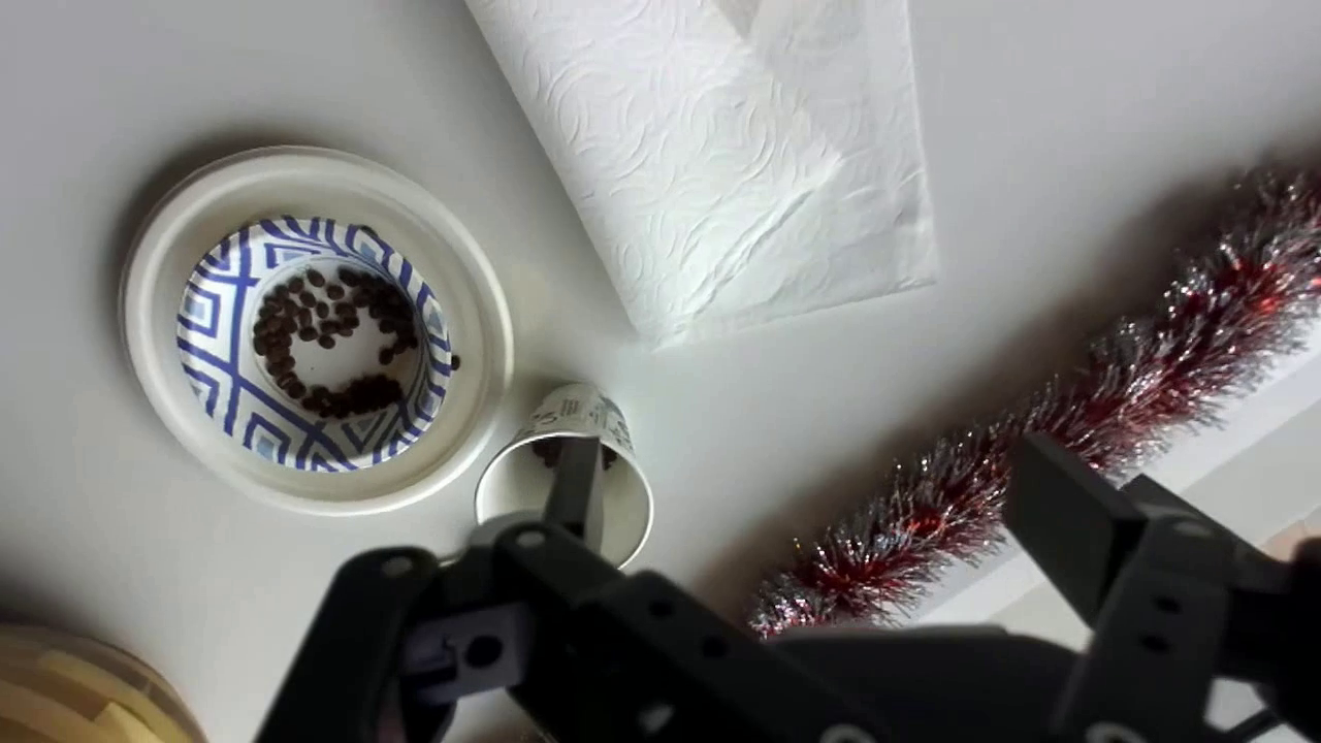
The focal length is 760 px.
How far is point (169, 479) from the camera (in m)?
0.491
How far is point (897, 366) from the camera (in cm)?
49.1
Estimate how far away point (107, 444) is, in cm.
48.1
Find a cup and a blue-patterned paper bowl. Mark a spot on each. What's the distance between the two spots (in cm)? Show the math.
Cup: pixel (580, 414), depth ≈ 42.0 cm
Blue-patterned paper bowl: pixel (282, 246), depth ≈ 42.6 cm
Difference in the image plane ≈ 19.3 cm
Depth difference = 42.6 − 42.0 = 0.6 cm
Total distance = √(difference in the image plane² + depth difference²) = √(19.3² + 0.6²) = 19.3 cm
